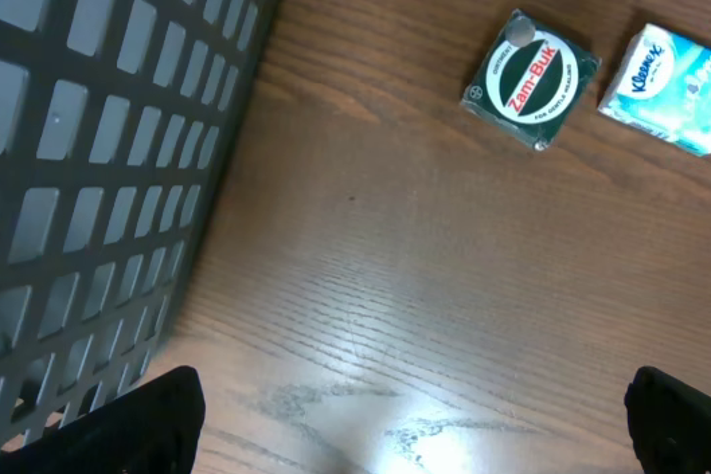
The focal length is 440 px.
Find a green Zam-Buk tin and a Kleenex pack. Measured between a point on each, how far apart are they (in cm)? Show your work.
Green Zam-Buk tin: pixel (536, 70), depth ≈ 26.3 cm
Kleenex pack: pixel (680, 90), depth ≈ 25.8 cm
Offset across the image ≈ 8.6 cm
Depth offset = 26.3 - 25.8 = 0.5 cm
Distance = √(offset across the image² + depth offset²) = √(8.6² + 0.5²) = 8.6 cm
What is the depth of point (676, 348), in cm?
30.2
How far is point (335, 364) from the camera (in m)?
0.317
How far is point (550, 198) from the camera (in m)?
0.297
